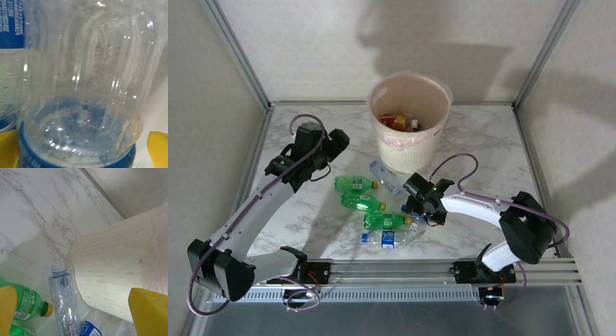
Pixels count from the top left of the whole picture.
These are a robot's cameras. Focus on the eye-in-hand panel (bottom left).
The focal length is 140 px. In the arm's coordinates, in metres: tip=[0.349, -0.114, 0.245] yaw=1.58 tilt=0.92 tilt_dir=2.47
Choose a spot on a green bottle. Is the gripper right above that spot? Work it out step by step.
Green bottle: pixel (24, 303)
Spot straight below the gripper: (5, 280)
Gap right in the picture ≈ 0.033 m
Gap up in the picture ≈ -0.040 m
Picture right, in the arm's axes = (cos(yaw), sin(yaw)) = (cos(1.58), sin(1.58)) = (-0.009, 1.000)
Picture up, in the arm's axes = (-sin(yaw), cos(yaw)) = (-1.000, -0.009)
Move = gap right × picture right + gap up × picture up = 0.033 × (-0.009, 1.000) + (-0.040) × (-1.000, -0.009) = (0.040, 0.033) m
New position = tip + move = (0.349, -0.114) + (0.040, 0.033) = (0.389, -0.081) m
Distance to move = √(0.040² + 0.033²) = 0.052 m
Lined up (within 0.02 m)? 0.052 ≥ 0.02, so no
